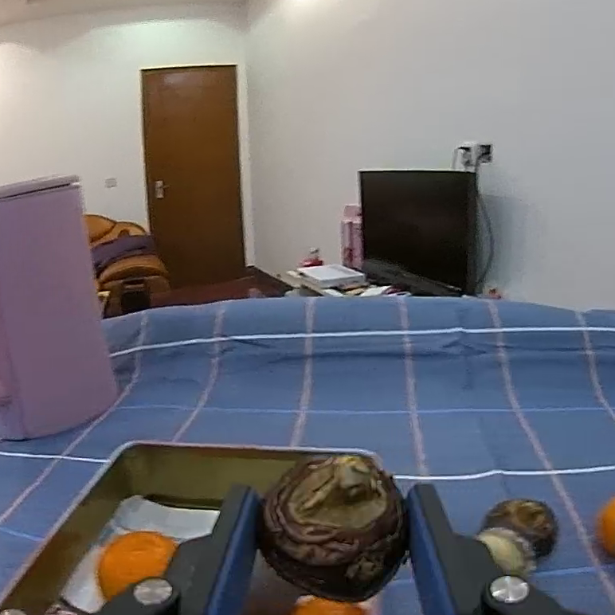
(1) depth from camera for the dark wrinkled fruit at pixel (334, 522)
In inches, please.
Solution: roughly 4.2 in
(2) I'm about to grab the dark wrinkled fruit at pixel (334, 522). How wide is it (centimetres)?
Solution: roughly 3.5 cm
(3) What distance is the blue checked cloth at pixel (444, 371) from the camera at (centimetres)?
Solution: roughly 42.2 cm
